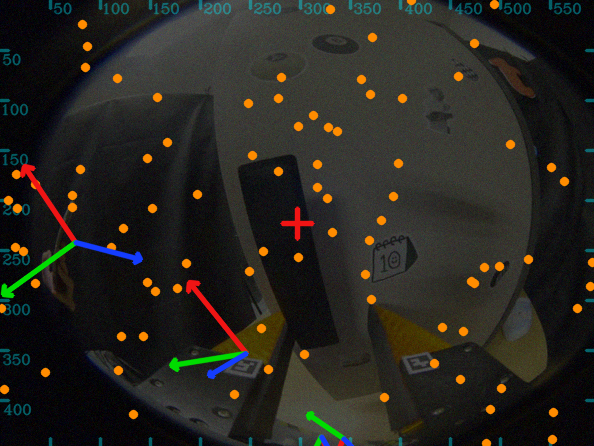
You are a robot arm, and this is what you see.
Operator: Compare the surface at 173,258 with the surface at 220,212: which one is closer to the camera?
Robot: The surface at 173,258.
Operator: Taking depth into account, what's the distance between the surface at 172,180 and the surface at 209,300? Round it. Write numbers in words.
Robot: Fifty-eight centimetres.
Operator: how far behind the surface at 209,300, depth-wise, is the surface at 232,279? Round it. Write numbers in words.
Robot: Nineteen centimetres.
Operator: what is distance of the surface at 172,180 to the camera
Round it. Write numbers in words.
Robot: Sixty-seven centimetres.
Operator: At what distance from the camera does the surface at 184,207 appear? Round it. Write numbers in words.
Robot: Seventy-one centimetres.
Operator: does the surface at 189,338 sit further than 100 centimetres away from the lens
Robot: No.
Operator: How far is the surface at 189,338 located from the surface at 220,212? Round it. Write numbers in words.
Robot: Sixty-five centimetres.
